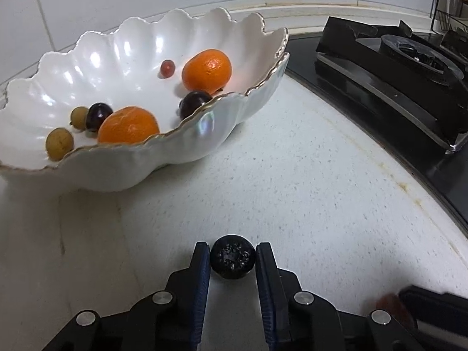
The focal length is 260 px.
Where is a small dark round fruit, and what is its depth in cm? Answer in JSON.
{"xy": [231, 254], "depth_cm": 11.8}
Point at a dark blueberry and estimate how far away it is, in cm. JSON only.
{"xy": [194, 98], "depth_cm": 18.3}
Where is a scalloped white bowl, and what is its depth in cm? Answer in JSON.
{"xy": [114, 68], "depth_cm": 26.9}
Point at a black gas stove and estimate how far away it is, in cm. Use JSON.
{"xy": [425, 94], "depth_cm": 17.2}
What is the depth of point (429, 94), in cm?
16.8
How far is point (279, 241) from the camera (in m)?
0.143
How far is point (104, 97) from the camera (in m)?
0.250
